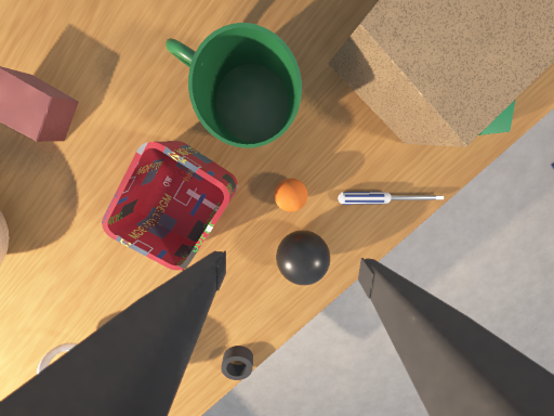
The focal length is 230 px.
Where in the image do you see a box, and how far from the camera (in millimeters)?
(446, 63), 178 millimeters

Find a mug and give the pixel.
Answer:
[242, 83]

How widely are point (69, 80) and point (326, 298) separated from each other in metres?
0.416

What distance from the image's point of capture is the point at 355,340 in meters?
1.289

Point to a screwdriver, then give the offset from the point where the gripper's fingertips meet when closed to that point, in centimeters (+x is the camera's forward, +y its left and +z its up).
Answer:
[380, 197], offset (15.9, -11.9, 4.5)

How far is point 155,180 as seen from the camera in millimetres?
287

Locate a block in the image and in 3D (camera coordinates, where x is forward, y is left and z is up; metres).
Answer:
[35,106], at (0.230, 0.237, 0.099)

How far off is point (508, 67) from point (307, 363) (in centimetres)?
151.0

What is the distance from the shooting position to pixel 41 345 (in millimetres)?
355

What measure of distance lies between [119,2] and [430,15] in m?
0.286

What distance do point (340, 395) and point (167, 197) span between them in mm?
1676

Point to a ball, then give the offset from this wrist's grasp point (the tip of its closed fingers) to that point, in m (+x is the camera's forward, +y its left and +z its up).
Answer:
(290,195), offset (0.129, -0.006, 0.046)

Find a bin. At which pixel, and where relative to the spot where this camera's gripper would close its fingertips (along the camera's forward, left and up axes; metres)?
(168,203), offset (0.163, 0.146, 0.038)

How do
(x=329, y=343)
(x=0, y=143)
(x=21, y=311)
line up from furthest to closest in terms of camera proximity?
(x=329, y=343) > (x=21, y=311) > (x=0, y=143)

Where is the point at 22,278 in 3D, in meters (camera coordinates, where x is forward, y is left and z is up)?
(0.322, 0.350, -0.097)

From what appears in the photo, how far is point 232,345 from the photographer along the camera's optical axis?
0.368 metres

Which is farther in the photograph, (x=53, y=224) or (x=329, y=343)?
(x=329, y=343)

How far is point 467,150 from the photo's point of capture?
0.961ft

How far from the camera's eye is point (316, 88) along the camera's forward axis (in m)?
0.266

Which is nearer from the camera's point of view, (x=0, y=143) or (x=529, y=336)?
(x=0, y=143)

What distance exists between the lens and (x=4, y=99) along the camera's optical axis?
22.7 cm

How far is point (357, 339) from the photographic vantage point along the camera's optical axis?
1288 millimetres

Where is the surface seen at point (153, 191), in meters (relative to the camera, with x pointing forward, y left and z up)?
(0.290, 0.153, 0.021)
